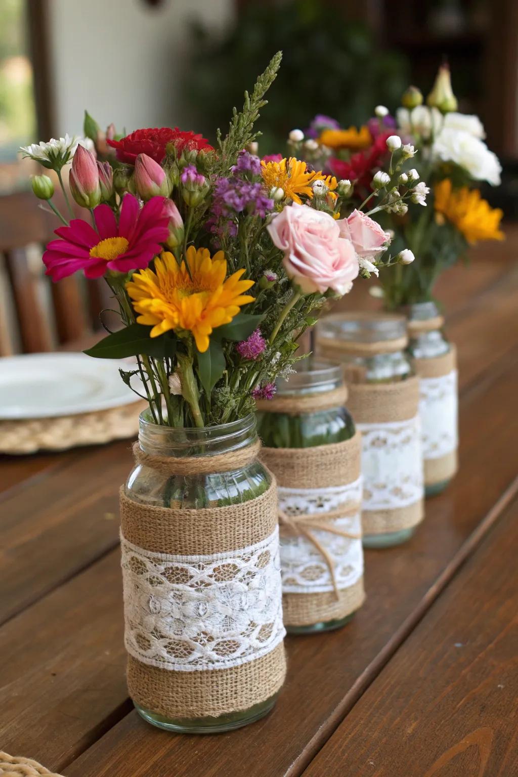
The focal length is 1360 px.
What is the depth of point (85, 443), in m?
1.236
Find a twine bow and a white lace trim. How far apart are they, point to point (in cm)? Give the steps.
Twine bow: at (322, 525), depth ≈ 93.6 cm
White lace trim: at (203, 606), depth ≈ 81.0 cm
Difference across the image ≈ 8.5 cm
Depth difference = 93.6 - 81.0 = 12.6 cm
Distance = sqrt(difference across the image^2 + depth difference^2) = sqrt(8.5^2 + 12.6^2) = 15.2 cm
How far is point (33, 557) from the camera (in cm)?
106.1
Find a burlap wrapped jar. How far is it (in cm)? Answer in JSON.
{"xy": [202, 578], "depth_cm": 80.4}
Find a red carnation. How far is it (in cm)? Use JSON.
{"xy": [157, 143], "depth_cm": 77.6}
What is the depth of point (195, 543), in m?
0.799
